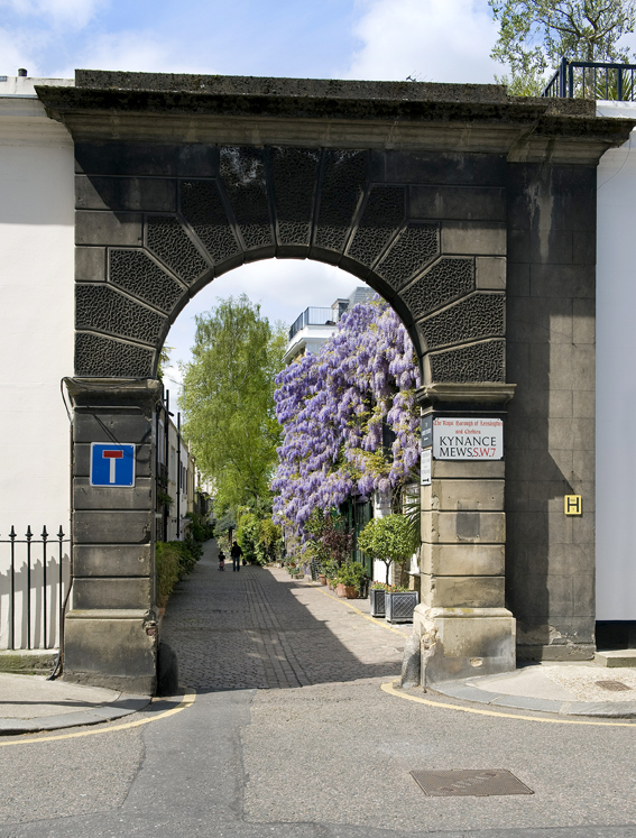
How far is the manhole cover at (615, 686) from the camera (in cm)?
953.1
